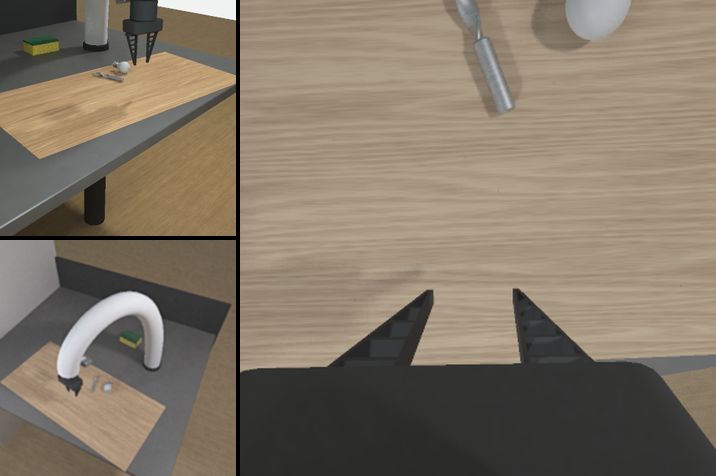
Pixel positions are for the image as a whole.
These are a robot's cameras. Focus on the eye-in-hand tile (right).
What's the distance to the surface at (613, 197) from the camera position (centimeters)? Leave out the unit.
21.0
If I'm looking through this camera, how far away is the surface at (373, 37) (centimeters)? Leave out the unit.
19.1
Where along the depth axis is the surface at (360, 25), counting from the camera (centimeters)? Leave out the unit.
18.9
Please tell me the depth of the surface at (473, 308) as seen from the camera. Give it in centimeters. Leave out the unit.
24.2
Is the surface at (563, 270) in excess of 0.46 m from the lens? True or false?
false
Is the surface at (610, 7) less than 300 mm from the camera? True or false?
true
